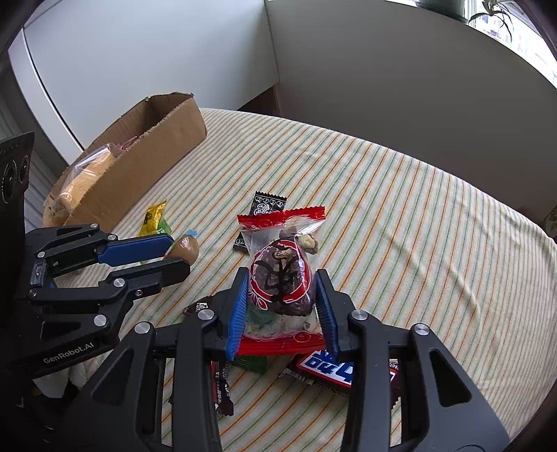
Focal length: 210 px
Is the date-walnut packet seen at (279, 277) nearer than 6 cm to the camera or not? No.
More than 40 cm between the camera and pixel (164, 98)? No.
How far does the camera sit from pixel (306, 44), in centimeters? 47.2
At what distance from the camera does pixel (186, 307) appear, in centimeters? 13.6
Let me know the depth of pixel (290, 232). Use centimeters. 12.3
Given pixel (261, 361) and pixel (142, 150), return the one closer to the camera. pixel (261, 361)
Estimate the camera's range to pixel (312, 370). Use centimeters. 9.4
